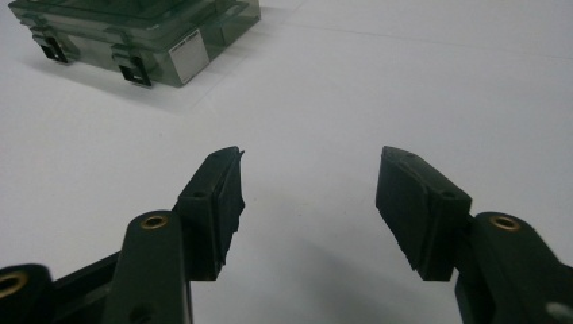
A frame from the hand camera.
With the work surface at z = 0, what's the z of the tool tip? 3.9 cm
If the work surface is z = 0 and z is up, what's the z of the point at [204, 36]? 2.3 cm
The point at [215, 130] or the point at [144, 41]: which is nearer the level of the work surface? The point at [215, 130]
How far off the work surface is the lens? 13.0 cm
